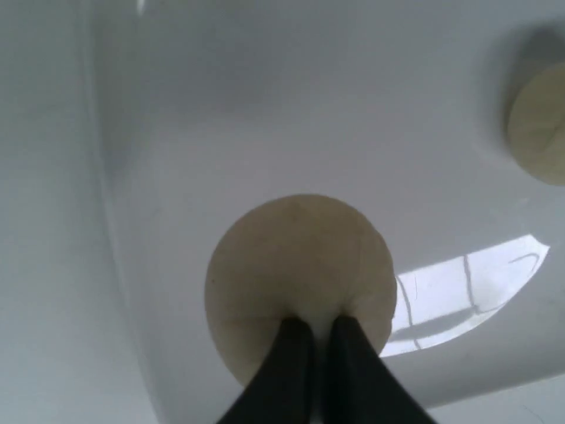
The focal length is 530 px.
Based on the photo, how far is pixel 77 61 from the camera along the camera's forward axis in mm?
186

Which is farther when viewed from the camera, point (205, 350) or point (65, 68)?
point (205, 350)

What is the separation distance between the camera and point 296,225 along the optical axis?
11.8 centimetres

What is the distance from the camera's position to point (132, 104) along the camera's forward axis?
0.632 feet

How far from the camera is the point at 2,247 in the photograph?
0.635 feet

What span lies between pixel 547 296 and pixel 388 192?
10.1cm

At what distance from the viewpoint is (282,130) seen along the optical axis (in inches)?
8.16

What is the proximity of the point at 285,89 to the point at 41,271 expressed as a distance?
11.3cm

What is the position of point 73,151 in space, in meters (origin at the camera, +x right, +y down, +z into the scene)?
(-0.074, -0.021, 0.192)

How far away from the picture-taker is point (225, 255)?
4.82 inches

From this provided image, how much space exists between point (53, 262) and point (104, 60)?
2.98 inches

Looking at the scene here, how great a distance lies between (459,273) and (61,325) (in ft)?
0.553

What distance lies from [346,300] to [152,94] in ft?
0.385

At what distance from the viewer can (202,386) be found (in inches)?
8.77

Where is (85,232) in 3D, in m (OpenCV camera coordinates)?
(-0.073, 0.008, 0.199)

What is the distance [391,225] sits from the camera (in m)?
0.227

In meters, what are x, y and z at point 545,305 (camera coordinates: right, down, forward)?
(0.127, 0.045, 0.255)

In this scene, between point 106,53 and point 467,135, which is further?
point 467,135

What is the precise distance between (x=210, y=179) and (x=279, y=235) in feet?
0.306

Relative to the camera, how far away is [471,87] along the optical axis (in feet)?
0.725

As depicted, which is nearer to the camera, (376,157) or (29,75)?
(29,75)
